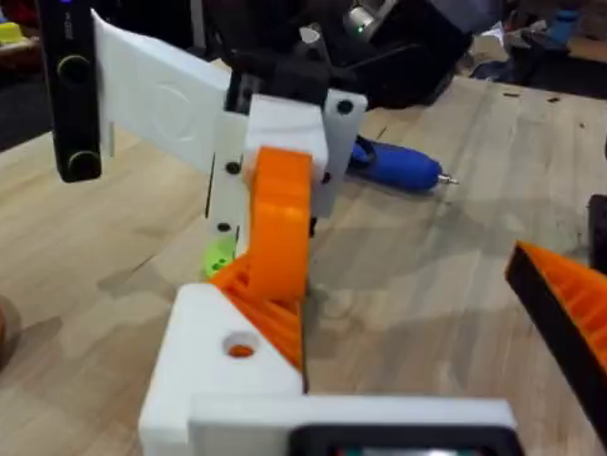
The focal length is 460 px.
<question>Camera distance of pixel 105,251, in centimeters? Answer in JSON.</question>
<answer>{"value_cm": 44.6}</answer>
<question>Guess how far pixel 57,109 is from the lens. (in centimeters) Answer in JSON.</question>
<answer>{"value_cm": 27.8}</answer>
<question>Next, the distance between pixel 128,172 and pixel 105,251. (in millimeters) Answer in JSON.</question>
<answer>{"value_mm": 158}</answer>
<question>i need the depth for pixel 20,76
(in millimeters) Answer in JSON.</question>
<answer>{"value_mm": 3593}</answer>
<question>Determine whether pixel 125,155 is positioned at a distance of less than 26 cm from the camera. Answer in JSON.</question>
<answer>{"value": false}</answer>
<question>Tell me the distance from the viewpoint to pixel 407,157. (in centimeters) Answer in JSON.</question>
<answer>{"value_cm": 53.5}</answer>
